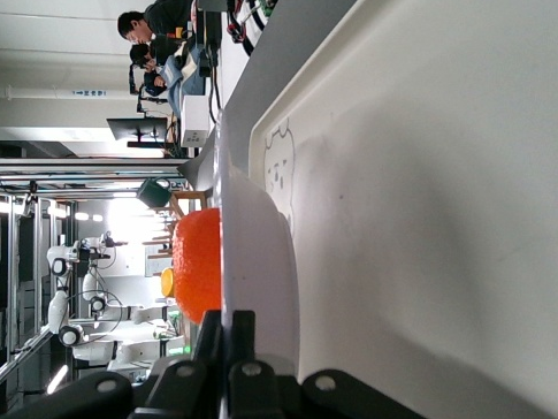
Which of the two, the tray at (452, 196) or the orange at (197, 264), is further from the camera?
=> orange
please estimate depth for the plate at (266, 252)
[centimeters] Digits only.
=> 17.8
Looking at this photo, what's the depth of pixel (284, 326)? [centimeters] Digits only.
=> 17.0
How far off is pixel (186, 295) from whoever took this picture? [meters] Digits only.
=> 0.212
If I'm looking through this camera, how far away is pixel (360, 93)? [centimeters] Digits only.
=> 21.1
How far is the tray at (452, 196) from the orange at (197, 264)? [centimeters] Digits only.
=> 11.8
